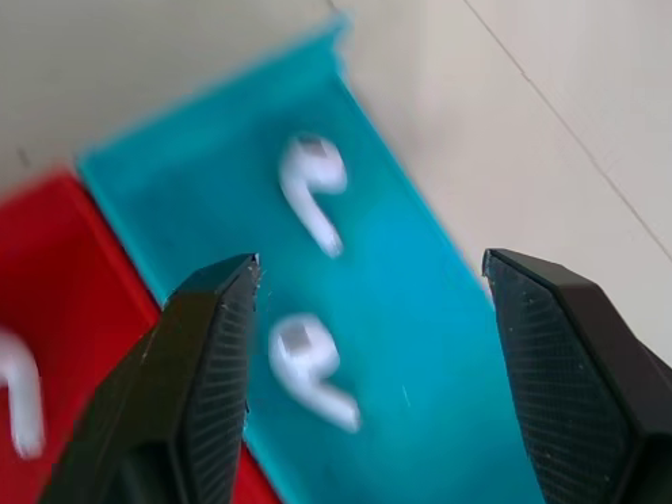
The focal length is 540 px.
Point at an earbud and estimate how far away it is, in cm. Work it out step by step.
Pixel: (305, 357)
Opposite edges: (288, 316), (326, 419)
Size in pixels = √((326 - 288)² + (419 - 316)²) = 110 px
Physical size ≈ 3.3 cm
Distance from the camera = focal length × physical size / size in pixels = 540 × 3.3 / 110 = 16.2 cm
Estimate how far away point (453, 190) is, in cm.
19.1
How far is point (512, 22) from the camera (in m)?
0.21
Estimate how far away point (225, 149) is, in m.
0.18
